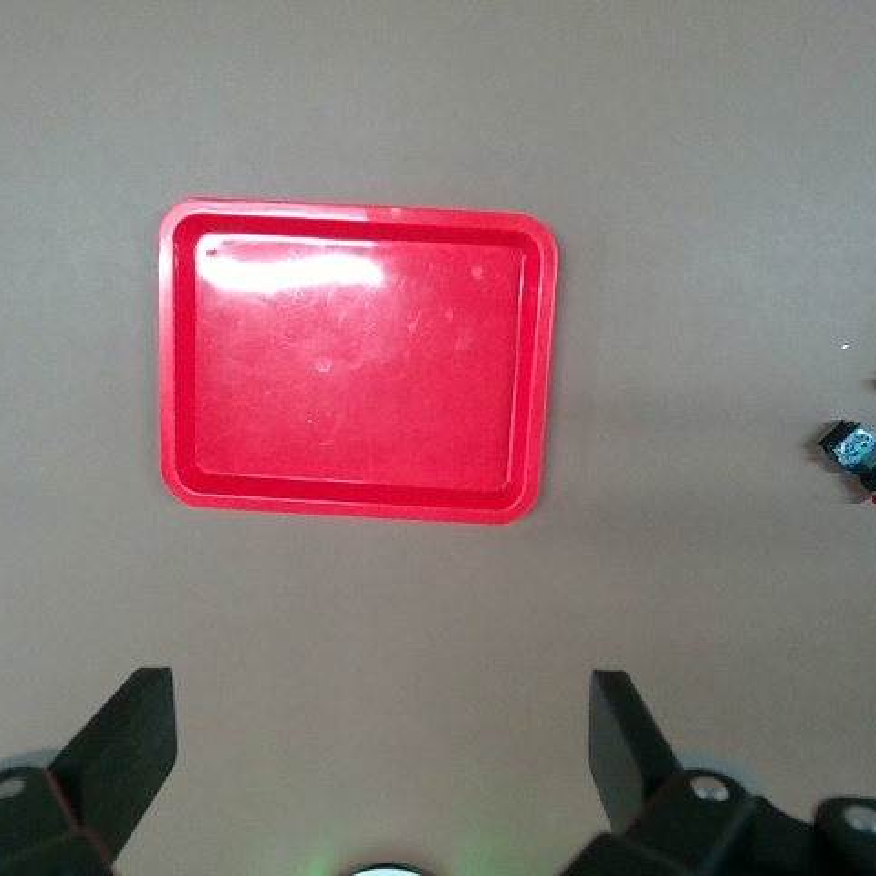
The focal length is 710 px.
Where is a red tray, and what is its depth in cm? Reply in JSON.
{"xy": [358, 365], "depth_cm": 63.2}
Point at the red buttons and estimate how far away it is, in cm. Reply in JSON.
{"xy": [867, 455], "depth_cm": 61.4}
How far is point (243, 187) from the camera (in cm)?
60.6
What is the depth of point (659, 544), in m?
0.66
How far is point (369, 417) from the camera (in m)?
0.64
